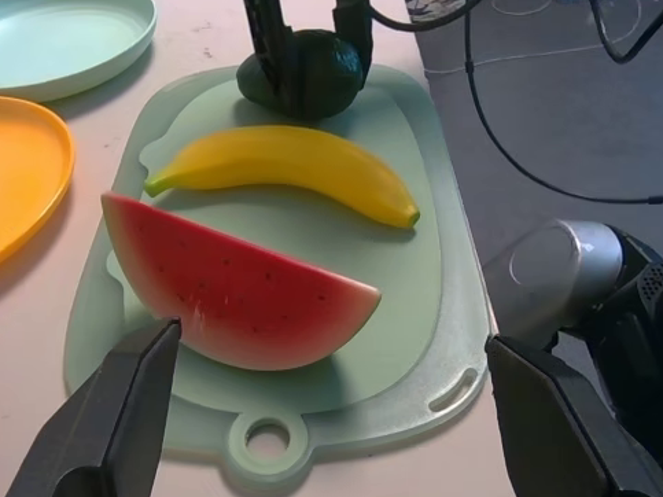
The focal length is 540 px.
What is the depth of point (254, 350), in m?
0.228
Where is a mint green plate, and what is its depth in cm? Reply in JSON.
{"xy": [43, 43], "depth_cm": 47.4}
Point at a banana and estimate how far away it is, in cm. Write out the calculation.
Pixel: (320, 162)
Endpoints: (178, 155), (404, 184)
Apparent size = √((404 − 178)² + (184 − 155)²) = 228 px
Real size ≈ 13.7 cm
Distance from the camera = focal length × real size / apparent size = 540 × 13.7 / 228 = 32.4 cm
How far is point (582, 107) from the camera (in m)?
1.732
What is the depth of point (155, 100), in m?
0.407
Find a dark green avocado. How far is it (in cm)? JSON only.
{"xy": [330, 81], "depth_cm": 34.5}
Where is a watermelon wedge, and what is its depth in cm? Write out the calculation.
Pixel: (256, 308)
Endpoints: (117, 258), (347, 342)
Apparent size = √((347 − 117)² + (342 − 258)²) = 245 px
Real size ≈ 10.6 cm
Distance from the camera = focal length × real size / apparent size = 540 × 10.6 / 245 = 23.4 cm
